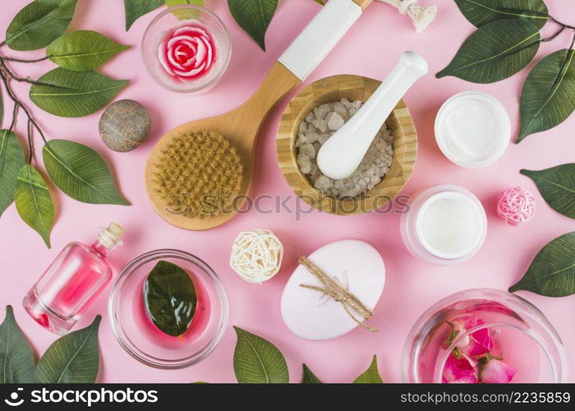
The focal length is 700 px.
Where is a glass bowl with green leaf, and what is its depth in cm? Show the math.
Position in the image: (168, 309)
Edge pixels: (128, 263), (209, 354)
Size in pixels = sqrt((209 - 128)**2 + (354 - 263)**2) = 122 px
True size ~ 10.3 cm
Distance = focal length * true size / size in pixels = 700 * 10.3 / 122 = 59.1 cm
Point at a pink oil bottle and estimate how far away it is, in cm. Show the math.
Position in the image: (72, 282)
Edge pixels: (39, 323), (119, 225)
Size in pixels = sqrt((119 - 39)**2 + (323 - 225)**2) = 127 px
True size ~ 10.9 cm
Distance = focal length * true size / size in pixels = 700 * 10.9 / 127 = 60.1 cm
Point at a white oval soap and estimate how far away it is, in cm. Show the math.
Position in the image: (324, 308)
Edge pixels: (290, 329), (374, 249)
Size in pixels = sqrt((374 - 290)**2 + (329 - 249)**2) = 116 px
True size ~ 9.8 cm
Distance = focal length * true size / size in pixels = 700 * 9.8 / 116 = 59.1 cm
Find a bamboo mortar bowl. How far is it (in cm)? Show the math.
Position in the image: (351, 94)
Edge pixels: (291, 101), (401, 190)
Size in pixels = sqrt((401 - 291)**2 + (190 - 101)**2) = 141 px
True size ~ 11.2 cm
Distance = focal length * true size / size in pixels = 700 * 11.2 / 141 = 55.6 cm
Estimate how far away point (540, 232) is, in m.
0.62
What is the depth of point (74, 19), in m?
0.63
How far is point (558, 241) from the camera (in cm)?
61.3
